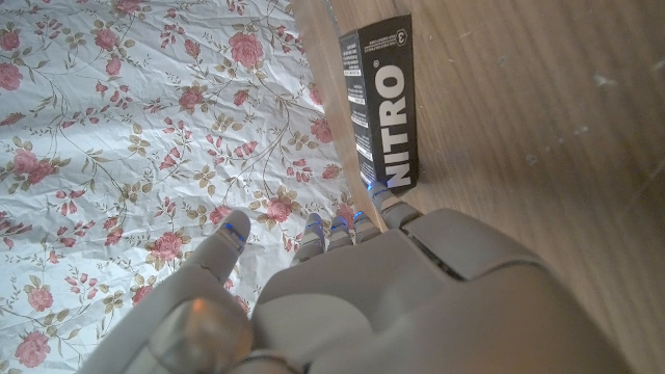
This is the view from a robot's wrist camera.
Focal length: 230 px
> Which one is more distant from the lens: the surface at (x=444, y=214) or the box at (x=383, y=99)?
box at (x=383, y=99)
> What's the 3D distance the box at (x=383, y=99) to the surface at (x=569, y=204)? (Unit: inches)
4.7
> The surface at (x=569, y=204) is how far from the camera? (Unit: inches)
3.9
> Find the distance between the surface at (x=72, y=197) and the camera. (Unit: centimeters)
49.6
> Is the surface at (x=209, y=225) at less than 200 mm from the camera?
No
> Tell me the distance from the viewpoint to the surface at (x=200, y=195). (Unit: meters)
0.516
